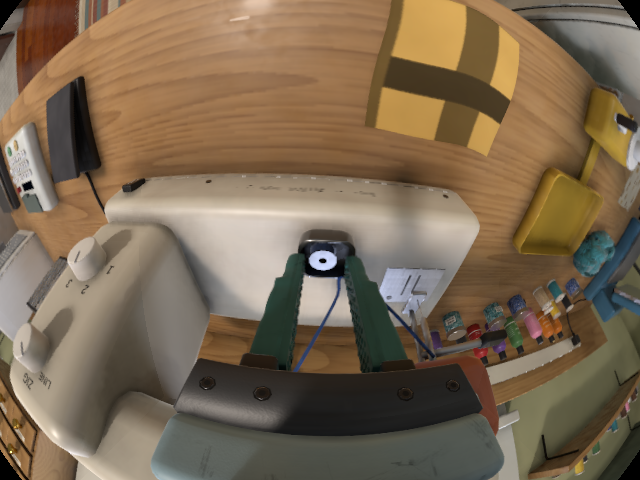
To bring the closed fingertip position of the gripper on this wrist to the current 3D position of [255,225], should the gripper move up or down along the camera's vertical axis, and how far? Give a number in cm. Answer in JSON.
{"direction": "up", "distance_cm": 3.0}

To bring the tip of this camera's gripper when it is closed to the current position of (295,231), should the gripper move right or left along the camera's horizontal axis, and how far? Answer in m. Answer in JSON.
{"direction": "left", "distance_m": 0.022}

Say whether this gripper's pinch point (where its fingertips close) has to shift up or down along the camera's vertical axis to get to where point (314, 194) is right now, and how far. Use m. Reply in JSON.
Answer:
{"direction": "up", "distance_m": 0.054}

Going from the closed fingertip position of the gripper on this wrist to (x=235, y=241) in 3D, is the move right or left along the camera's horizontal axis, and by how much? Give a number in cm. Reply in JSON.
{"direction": "left", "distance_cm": 7.3}

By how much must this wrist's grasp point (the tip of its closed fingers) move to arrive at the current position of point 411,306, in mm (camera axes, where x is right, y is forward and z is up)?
(81, 29, -43)

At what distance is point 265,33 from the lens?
0.132 m

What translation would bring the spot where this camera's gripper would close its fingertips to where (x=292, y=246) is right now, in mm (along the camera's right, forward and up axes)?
(-25, 16, 13)

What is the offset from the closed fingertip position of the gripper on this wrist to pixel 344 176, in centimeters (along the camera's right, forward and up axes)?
(2.0, 5.0, 8.0)

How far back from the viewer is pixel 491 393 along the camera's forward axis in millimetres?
97

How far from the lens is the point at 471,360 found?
0.391ft

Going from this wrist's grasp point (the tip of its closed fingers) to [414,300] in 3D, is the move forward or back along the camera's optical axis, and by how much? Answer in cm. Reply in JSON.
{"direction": "forward", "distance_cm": 2.3}

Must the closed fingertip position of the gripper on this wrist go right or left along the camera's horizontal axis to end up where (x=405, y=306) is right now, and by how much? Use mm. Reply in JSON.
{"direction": "right", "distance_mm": 76}

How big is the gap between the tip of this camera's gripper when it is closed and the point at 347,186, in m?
0.070

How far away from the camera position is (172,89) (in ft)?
0.511

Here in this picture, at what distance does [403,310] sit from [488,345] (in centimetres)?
9.1

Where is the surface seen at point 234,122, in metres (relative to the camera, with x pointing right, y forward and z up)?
(-0.078, 0.183, 0.108)

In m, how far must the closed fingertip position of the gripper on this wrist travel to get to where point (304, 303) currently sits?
0.083

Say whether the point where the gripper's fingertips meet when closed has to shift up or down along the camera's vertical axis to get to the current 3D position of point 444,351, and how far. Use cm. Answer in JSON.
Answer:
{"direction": "down", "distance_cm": 7.5}
